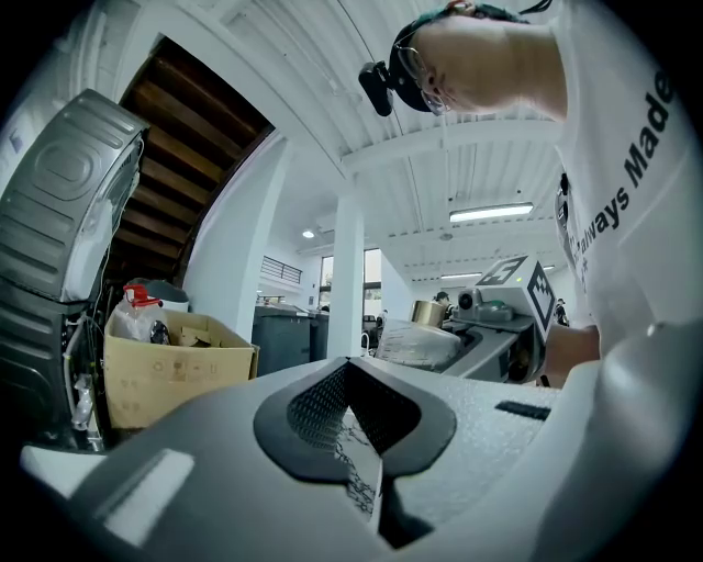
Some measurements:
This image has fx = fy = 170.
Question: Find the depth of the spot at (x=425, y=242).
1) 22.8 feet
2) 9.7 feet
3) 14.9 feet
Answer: 2) 9.7 feet

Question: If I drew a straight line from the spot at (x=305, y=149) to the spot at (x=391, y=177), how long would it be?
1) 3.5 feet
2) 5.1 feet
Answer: 1) 3.5 feet

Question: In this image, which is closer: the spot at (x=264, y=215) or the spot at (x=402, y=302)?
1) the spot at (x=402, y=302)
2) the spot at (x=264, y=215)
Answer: 2) the spot at (x=264, y=215)

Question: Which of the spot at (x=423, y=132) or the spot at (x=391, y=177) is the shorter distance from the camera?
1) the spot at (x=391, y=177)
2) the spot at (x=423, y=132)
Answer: 2) the spot at (x=423, y=132)

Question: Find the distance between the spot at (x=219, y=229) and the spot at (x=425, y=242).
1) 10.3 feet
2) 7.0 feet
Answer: 1) 10.3 feet

